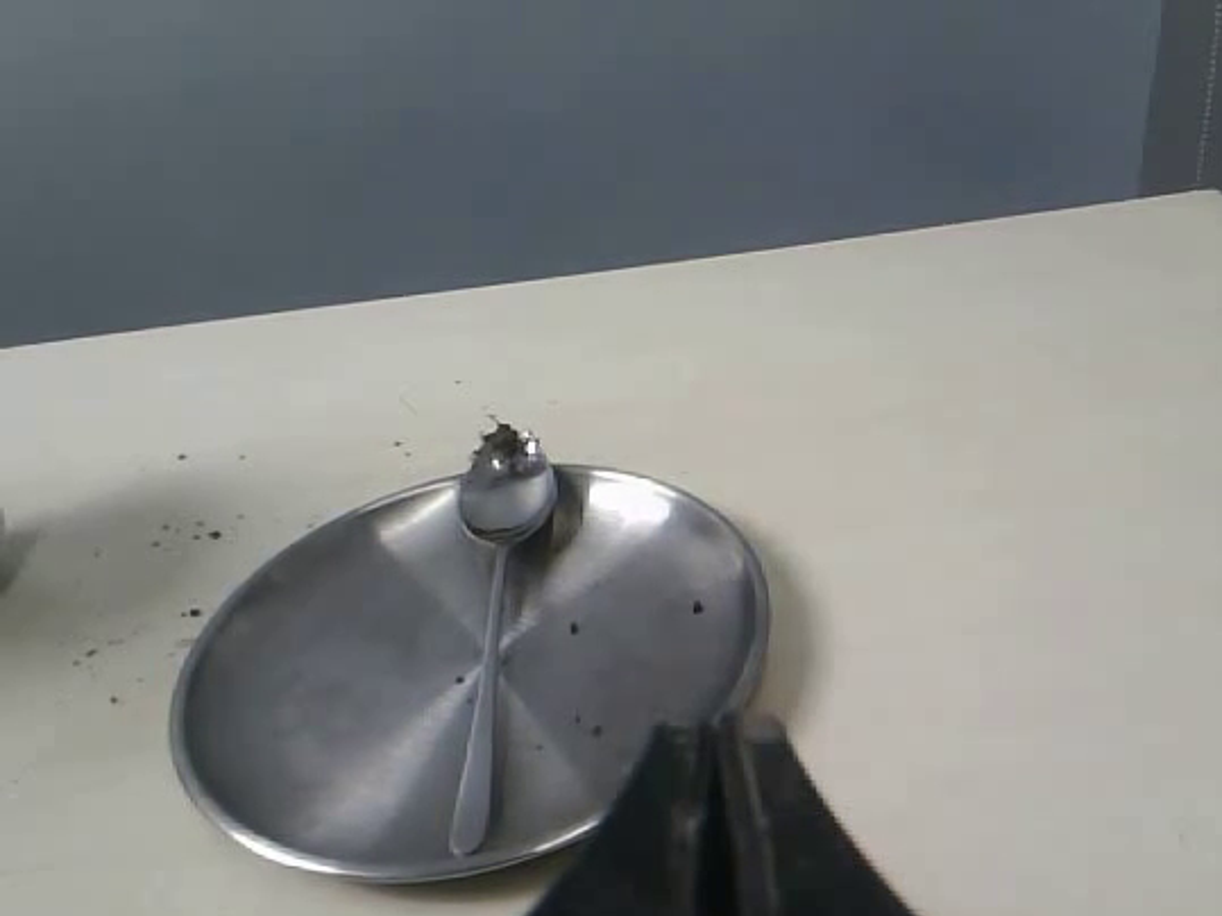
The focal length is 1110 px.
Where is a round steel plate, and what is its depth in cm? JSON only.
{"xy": [325, 690], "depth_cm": 39.8}
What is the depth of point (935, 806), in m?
0.342
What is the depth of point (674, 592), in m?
0.422
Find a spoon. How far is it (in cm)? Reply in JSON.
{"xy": [506, 488], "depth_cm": 44.4}
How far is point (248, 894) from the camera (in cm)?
34.0
